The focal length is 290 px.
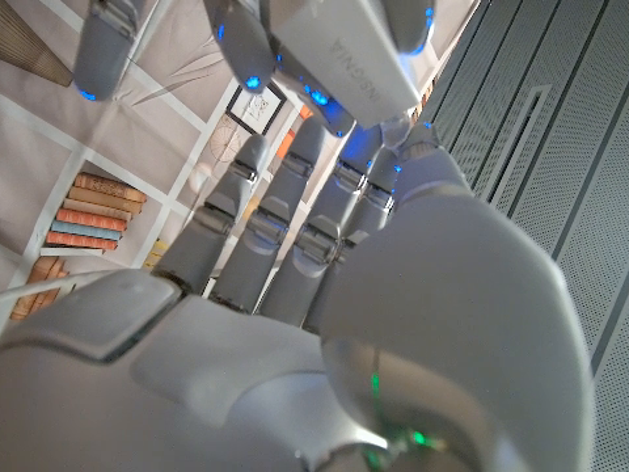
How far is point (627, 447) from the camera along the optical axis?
881 mm

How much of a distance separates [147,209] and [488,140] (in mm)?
1599

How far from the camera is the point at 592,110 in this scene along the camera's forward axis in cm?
130.5

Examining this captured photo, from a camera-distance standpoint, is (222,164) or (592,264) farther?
(592,264)

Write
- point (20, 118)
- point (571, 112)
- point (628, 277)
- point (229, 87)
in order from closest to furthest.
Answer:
1. point (20, 118)
2. point (229, 87)
3. point (628, 277)
4. point (571, 112)

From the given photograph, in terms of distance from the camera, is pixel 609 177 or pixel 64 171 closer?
pixel 64 171

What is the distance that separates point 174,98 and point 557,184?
1459mm

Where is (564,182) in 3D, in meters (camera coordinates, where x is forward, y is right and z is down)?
(1.265, 1.008, -0.196)

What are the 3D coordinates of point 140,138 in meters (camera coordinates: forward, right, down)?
(0.498, -0.307, -0.158)

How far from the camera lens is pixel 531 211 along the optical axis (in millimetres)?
1291

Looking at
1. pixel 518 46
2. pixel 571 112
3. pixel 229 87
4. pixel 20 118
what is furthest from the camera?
pixel 518 46

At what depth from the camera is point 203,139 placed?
0.564 metres

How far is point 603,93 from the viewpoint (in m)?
1.308

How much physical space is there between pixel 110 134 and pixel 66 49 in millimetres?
116

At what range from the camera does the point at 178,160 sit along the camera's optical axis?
546 millimetres

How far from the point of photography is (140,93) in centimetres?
48.3

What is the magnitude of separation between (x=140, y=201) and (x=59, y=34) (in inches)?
9.61

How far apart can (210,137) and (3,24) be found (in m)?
0.299

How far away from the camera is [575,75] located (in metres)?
1.404

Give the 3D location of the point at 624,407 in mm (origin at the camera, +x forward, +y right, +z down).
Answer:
(919, 918, 473)

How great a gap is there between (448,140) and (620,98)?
2.081 feet

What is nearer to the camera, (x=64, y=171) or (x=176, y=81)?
(x=64, y=171)

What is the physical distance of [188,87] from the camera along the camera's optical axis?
0.525 meters
